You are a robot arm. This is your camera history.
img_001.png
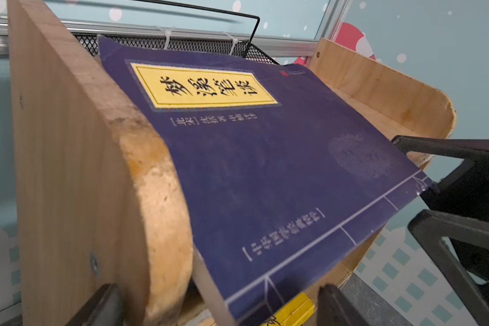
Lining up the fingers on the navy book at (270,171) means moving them 26 millimetres to the right and 13 millimetres up.
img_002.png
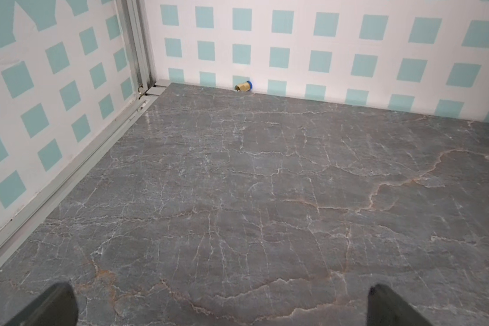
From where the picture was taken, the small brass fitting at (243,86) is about 479 millimetres away.
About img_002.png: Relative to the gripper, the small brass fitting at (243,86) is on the right.
